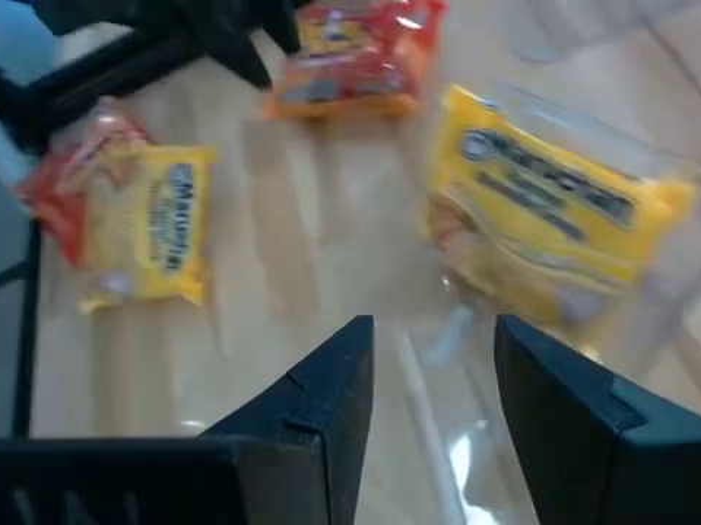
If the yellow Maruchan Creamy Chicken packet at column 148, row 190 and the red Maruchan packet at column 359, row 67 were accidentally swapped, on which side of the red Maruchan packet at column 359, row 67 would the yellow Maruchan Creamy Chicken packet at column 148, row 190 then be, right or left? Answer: Right
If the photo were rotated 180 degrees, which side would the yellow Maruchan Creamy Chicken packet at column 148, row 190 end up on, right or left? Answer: Right
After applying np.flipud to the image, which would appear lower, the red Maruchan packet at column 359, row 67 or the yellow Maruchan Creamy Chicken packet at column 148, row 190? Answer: The red Maruchan packet
